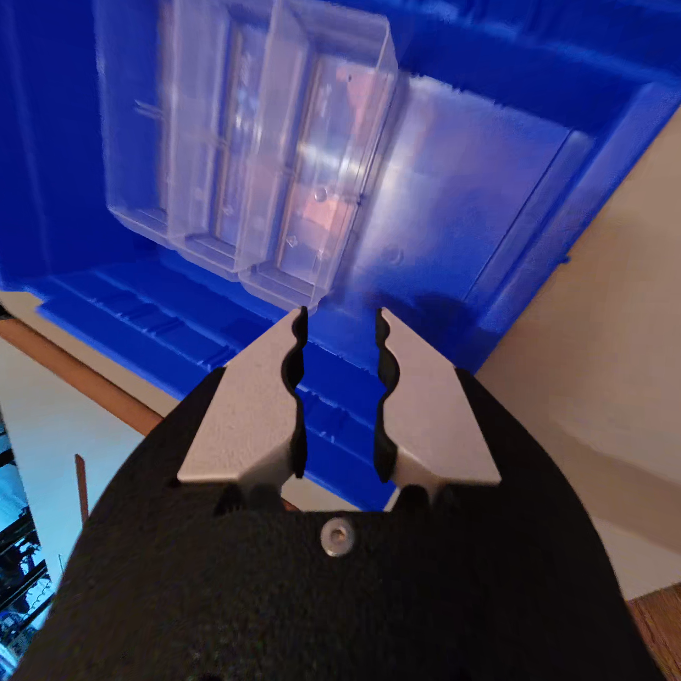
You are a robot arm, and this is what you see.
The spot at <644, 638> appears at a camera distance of 43 centimetres.
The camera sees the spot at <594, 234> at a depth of 16 centimetres.
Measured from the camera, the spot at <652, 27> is 8 centimetres away.
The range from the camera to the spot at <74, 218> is 20 centimetres.
